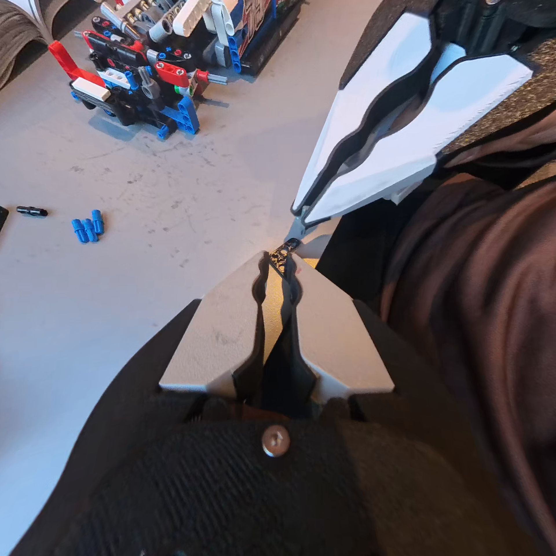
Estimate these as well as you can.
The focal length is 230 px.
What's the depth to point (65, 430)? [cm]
It's roughly 12.3 centimetres from the lens.

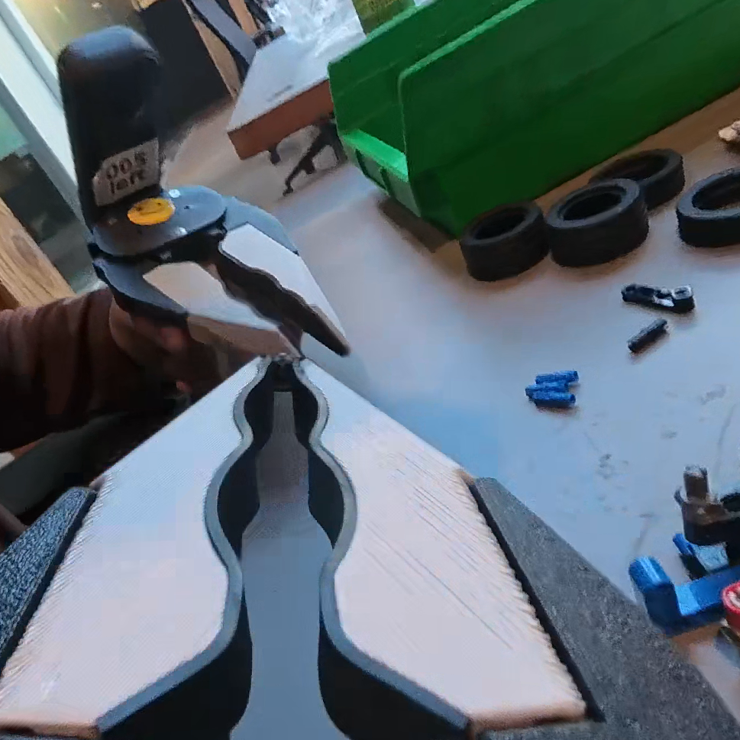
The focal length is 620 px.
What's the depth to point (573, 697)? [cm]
It's roughly 6.6 centimetres from the lens.

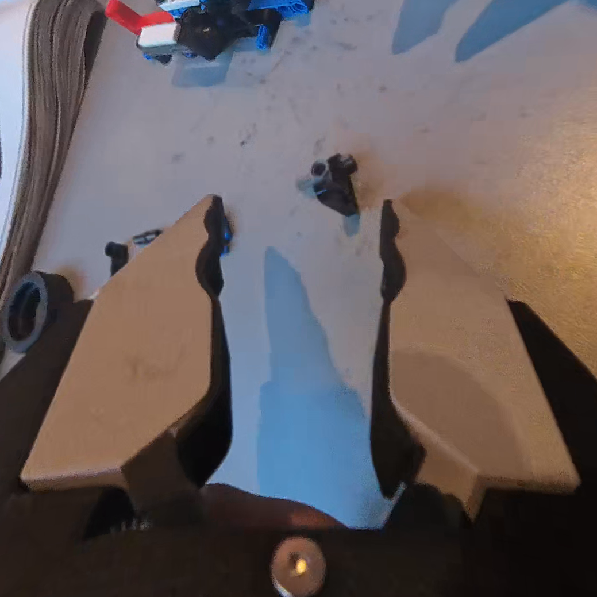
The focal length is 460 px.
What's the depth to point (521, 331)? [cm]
It's roughly 8.6 centimetres from the lens.

